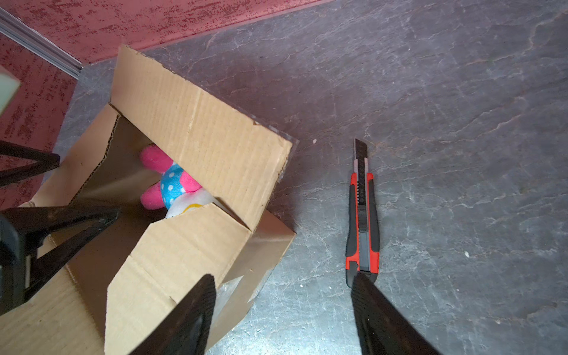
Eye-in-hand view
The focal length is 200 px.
> How far ahead of the fingertips is the box located at (127, 279), measured along the gripper's pointing direction (centimeters)? Leave out the unit.
4.0
> Along the approach direction, how far must the gripper still advance to reach the red-and-black utility knife located at (361, 249) (centimeters)? Leave out the unit.
12.3
> Compute the depth of the plush toy located at (178, 194) in camera coordinates. Answer in centimeters. Leave out the unit.
25.9
> Where is the red-and-black utility knife located at (361, 249) left-right relative to the gripper fingers, and how far (centimeters)? Leave out the unit. Count right as positive.
10.6
> Is the box located at (127, 279) positioned to the left or right of the gripper in this frame?
left
> how much left or right till im lined up with the plush toy located at (178, 194)
Answer in centimeters. Leave out the unit. Positive means right.
-12.9
